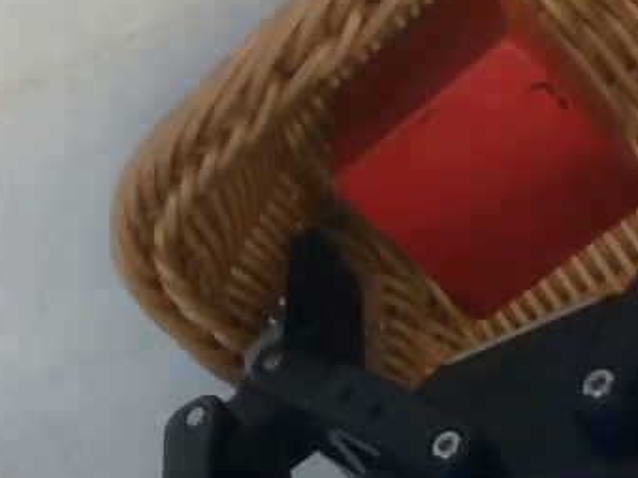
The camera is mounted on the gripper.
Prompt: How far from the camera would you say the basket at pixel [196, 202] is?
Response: approx. 10 inches

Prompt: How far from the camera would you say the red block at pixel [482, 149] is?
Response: approx. 9 inches

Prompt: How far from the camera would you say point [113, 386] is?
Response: approx. 14 inches

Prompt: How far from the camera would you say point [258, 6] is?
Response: approx. 11 inches

